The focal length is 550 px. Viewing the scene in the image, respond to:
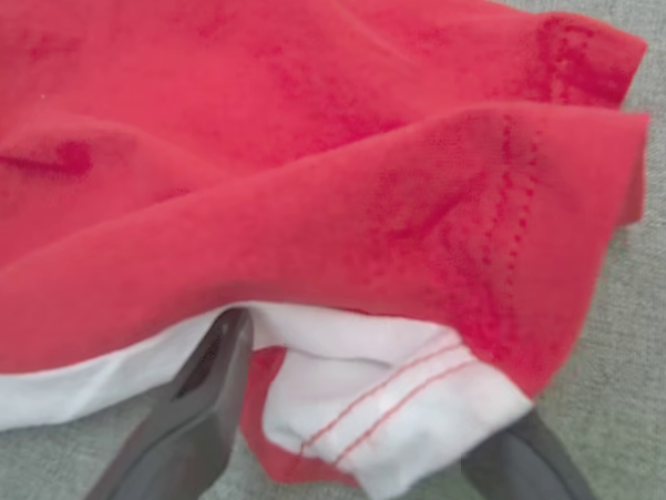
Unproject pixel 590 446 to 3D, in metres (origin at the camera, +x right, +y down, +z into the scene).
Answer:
(0.046, 0.035, 0.095)

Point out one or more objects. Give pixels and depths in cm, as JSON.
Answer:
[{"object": "garment", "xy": [145, 93], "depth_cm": 14.3}]

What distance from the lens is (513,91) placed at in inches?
4.60

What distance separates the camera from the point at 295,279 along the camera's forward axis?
0.10m

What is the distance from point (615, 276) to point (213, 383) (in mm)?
81

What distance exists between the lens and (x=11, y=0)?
6.24 inches

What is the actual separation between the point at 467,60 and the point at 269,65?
0.156 feet

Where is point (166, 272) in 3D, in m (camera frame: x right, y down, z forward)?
(-0.030, 0.004, 0.101)

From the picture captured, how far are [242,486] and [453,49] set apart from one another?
0.10m

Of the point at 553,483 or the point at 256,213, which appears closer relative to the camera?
the point at 553,483

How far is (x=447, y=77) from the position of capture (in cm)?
12.1

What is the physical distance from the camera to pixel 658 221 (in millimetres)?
113

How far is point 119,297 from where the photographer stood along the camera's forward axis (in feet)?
0.34

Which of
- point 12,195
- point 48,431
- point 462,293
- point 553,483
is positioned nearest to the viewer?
point 553,483

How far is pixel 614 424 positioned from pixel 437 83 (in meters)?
0.08

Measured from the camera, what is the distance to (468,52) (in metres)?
0.12

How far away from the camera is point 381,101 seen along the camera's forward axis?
12.0 centimetres

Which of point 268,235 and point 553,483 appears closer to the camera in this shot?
point 553,483
